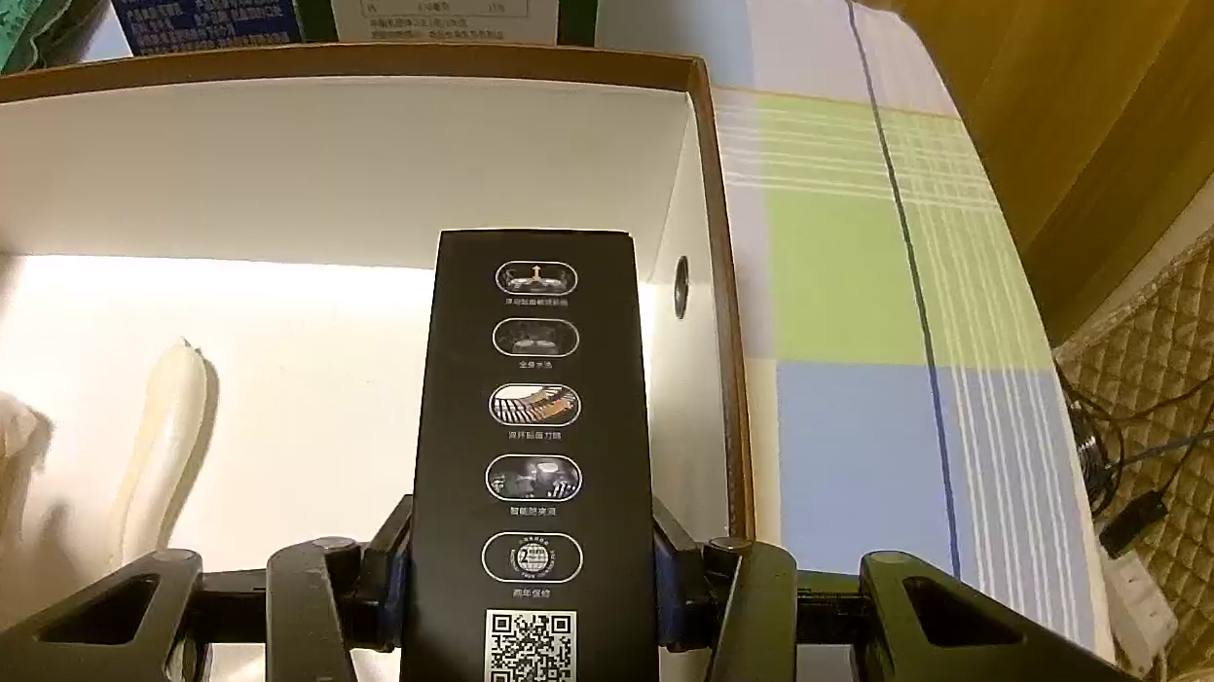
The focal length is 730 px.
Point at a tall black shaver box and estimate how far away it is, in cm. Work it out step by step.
Location: (532, 444)
Endpoints: (415, 473), (650, 470)
Span in pixels = sqrt((650 - 415)^2 + (473 - 470)^2) = 235 px
True span ≈ 3.9 cm
Distance from the camera = focal length * true span / span in pixels = 730 * 3.9 / 235 = 12.1 cm
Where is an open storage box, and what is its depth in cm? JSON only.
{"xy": [712, 210], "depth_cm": 18.4}
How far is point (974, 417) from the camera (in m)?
0.272
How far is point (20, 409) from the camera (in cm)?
25.5
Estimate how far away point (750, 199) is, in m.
0.333
